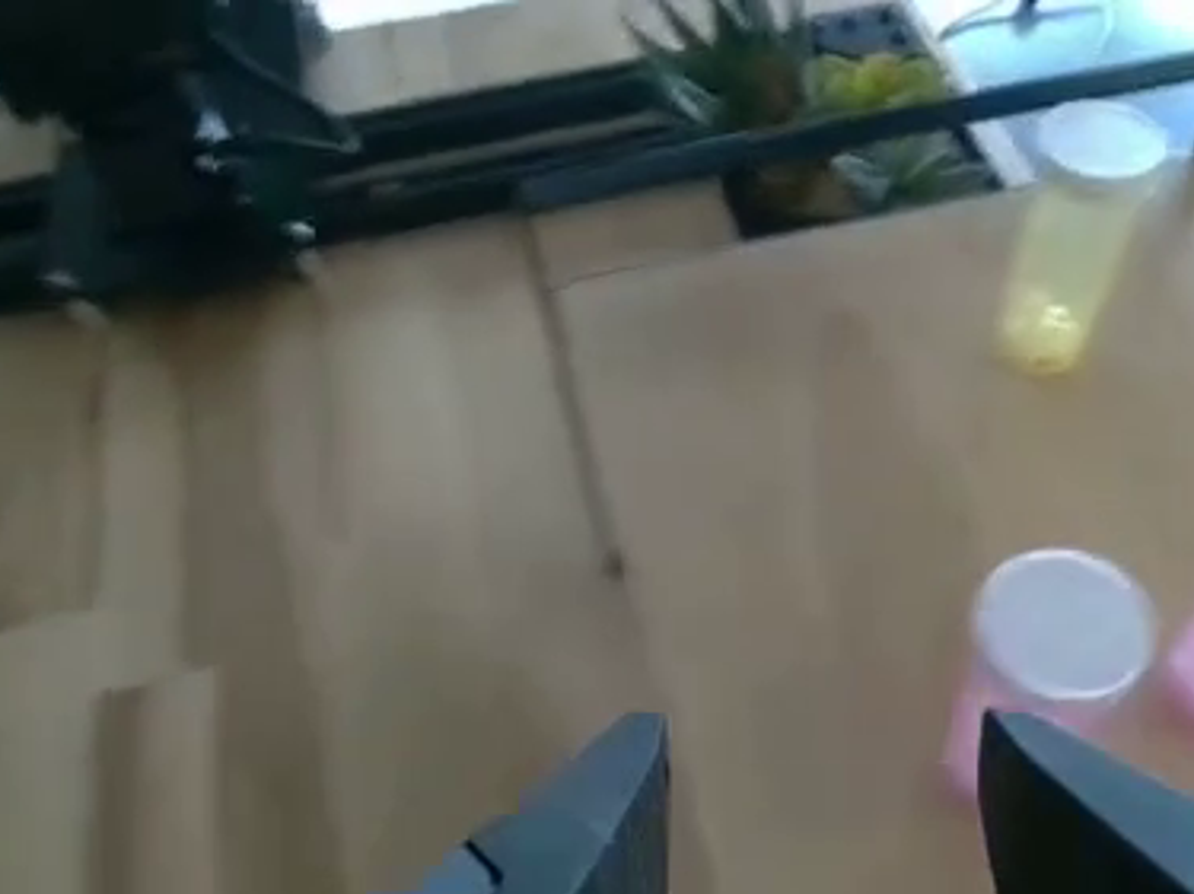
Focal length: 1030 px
If the image is split into two equal columns numbered 0 and 1 from the left, which holds the white cap located at [1065, 615], column 1 or column 0? Return JSON.

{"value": "column 1"}

If this photo were printed on thin paper, held up to a light and viewed from the back, on which side would the yellow bottle located at [1100, 144] be: right or left? Return JSON.

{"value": "left"}

Compared with the left side of the image, does the right side show less or more of the yellow bottle located at [1100, 144]? Return JSON.

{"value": "more"}

